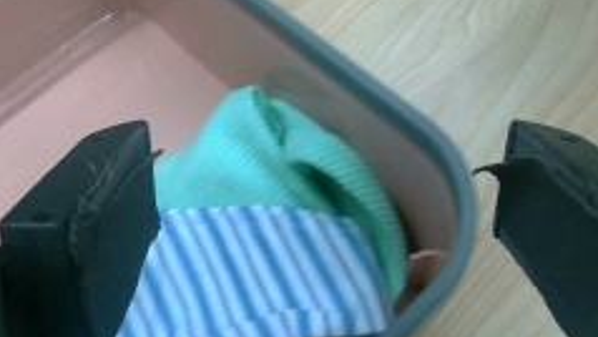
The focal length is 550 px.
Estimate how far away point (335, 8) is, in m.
0.31
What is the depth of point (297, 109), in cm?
22.5
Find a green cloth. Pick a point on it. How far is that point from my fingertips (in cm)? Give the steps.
Where the fingertips would meet: pixel (337, 176), depth ≈ 11.2 cm
Green cloth: pixel (265, 159), depth ≈ 22.2 cm
Forward = object depth − fingertip depth = 22.2 − 11.2 = 11.0 cm
Right of the fingertips ≈ -2.0 cm
Down from the fingertips ≈ -0.5 cm
Distance = √(forward² + right² + down²) = √(11.0² + (-2.0)² + (-0.5)²) = 11.2 cm
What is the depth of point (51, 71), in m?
0.32
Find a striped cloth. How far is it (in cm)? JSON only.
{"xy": [260, 305], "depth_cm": 20.6}
